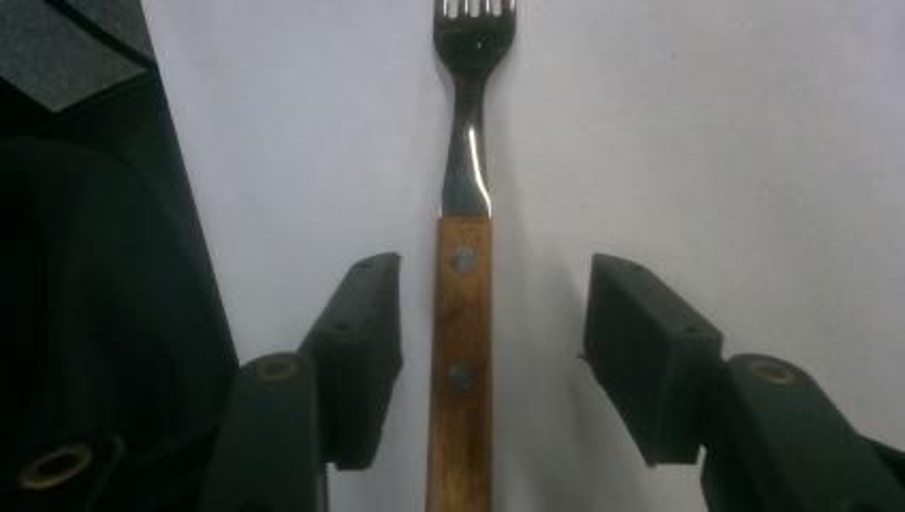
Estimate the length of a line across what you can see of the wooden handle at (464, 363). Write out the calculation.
Real span ≈ 1.3 cm
Endpoints: (434, 363), (489, 363)
Apparent span = 489 - 434 = 55 px
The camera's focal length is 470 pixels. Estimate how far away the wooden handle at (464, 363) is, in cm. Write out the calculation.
Depth = focal length · real span / apparent span = 470 · 1.3 / 55 = 11.1 cm
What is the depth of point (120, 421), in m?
0.14
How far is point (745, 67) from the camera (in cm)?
12.5
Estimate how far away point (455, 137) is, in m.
0.12
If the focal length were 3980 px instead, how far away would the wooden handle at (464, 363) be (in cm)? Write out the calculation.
Depth = focal length · real span / apparent span = 3980 · 1.3 / 55 = 94.1 cm
